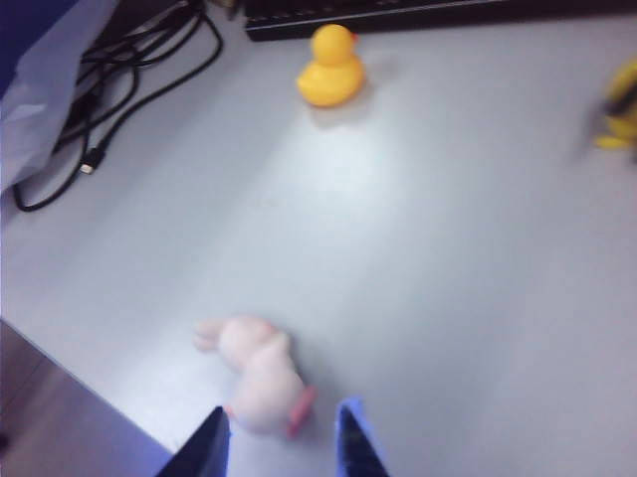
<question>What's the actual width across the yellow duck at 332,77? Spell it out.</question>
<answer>four centimetres</answer>
